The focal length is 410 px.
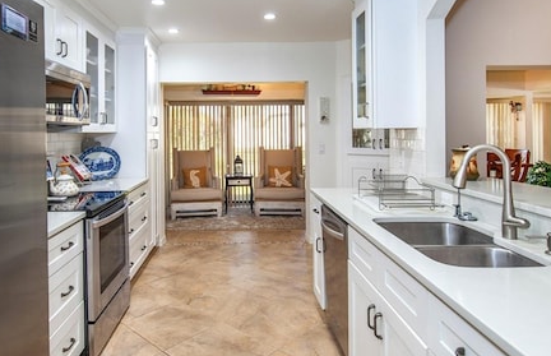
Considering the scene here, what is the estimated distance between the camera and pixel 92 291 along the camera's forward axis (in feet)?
7.44

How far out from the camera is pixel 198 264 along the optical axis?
13.7 feet

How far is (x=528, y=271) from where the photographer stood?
1.29 meters

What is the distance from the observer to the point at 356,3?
325cm

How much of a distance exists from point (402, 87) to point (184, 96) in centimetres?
537

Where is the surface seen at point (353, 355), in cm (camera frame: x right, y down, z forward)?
(38, 87, 204)

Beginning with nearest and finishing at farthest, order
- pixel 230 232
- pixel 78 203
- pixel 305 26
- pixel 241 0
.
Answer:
1. pixel 78 203
2. pixel 241 0
3. pixel 305 26
4. pixel 230 232

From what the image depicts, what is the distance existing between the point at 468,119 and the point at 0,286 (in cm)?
322

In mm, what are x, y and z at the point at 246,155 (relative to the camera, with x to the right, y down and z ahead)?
(-578, -454, 7962)

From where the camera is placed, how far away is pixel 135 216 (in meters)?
3.56

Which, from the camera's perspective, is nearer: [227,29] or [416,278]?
[416,278]

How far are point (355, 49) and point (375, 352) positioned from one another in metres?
2.33

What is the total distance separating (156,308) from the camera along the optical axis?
308 cm

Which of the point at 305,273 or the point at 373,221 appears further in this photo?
the point at 305,273

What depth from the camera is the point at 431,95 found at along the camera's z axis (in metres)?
2.79

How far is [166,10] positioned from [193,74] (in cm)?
131

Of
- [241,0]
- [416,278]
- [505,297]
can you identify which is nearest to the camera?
[505,297]

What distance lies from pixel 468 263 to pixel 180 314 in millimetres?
2068

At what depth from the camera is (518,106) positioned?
23.6ft

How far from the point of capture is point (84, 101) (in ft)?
9.12

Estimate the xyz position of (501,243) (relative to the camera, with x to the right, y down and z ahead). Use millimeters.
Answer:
(883, 254, 1652)

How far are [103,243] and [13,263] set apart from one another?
1.38 metres

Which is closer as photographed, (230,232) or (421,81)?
(421,81)
